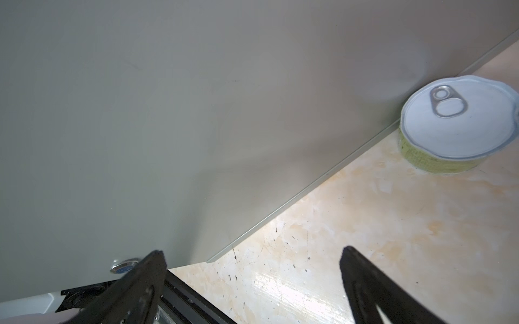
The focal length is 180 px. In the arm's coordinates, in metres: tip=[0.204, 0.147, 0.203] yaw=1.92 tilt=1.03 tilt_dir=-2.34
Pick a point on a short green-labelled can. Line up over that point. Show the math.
Short green-labelled can: pixel (460, 126)
Spot straight below the gripper: (336, 245)
Error right in the picture ≈ 0.132 m
Error up in the picture ≈ 0.089 m
Picture right, in the arm's axes = (cos(yaw), sin(yaw)) = (cos(1.92), sin(1.92)) = (-0.342, 0.940)
Picture up, in the arm's axes = (-sin(yaw), cos(yaw)) = (-0.940, -0.342)
Move = error right × picture right + error up × picture up = 0.132 × (-0.342, 0.940) + 0.089 × (-0.940, -0.342) = (-0.129, 0.094) m
New position = tip + move = (0.204, 0.147) + (-0.129, 0.094) = (0.075, 0.241) m
Distance to move = √((-0.129)² + 0.094²) = 0.160 m
Already lined up (within 0.02 m)? 0.160 ≥ 0.02, so no
